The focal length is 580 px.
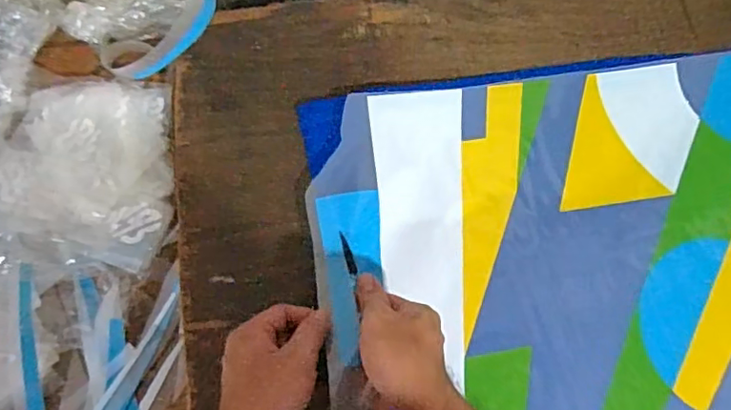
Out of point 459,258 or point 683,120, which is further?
point 683,120

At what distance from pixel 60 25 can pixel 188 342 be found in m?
0.345

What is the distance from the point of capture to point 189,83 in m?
0.569

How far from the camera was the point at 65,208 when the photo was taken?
53.1 cm

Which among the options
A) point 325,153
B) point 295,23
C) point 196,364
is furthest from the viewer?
point 295,23

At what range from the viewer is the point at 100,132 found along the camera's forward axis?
56.1 cm

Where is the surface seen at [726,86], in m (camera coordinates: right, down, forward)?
(0.368, -0.121, 0.588)

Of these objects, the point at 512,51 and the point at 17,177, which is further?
the point at 512,51

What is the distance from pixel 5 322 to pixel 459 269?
1.284 feet

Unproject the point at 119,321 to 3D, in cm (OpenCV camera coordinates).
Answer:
(-21.1, 10.0, 49.5)

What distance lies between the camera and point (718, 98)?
1.919ft

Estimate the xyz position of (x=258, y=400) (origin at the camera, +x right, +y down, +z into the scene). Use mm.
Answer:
(-68, 125, 367)

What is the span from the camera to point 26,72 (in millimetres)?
559

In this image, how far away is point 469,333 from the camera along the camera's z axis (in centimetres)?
49.7

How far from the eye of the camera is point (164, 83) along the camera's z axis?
0.586 m

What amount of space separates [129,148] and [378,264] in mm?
267

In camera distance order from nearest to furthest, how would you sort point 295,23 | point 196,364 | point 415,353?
point 415,353 → point 196,364 → point 295,23

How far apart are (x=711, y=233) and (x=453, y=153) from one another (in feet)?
0.842

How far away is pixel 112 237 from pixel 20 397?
0.150 meters

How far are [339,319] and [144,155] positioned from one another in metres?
0.257

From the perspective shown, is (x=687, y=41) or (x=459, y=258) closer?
(x=459, y=258)

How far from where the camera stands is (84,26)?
58.4 centimetres

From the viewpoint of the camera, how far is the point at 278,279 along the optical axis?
0.511 metres
